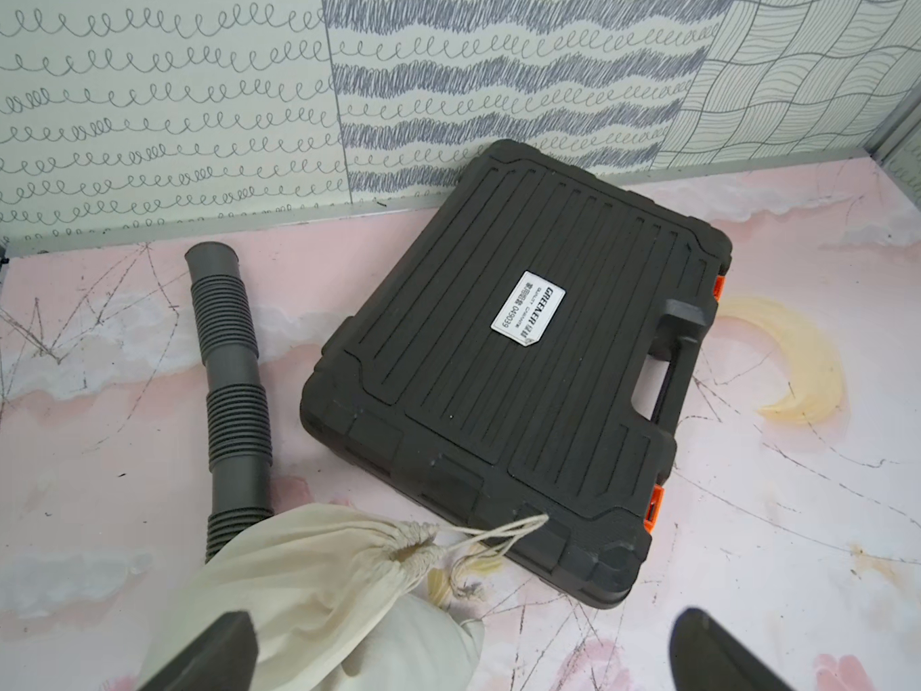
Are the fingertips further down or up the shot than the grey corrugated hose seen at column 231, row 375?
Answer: down
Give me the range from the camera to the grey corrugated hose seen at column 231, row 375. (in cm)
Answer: ~37.7 centimetres
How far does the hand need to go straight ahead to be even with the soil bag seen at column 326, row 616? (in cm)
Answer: ~8.0 centimetres
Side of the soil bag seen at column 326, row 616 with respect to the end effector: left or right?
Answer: left
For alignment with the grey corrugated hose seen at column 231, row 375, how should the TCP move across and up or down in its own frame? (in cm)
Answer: 19.0 centimetres left; 8.1 centimetres down
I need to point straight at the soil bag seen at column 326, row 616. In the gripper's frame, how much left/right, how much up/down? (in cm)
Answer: 6.3 centimetres left; 10.0 centimetres down
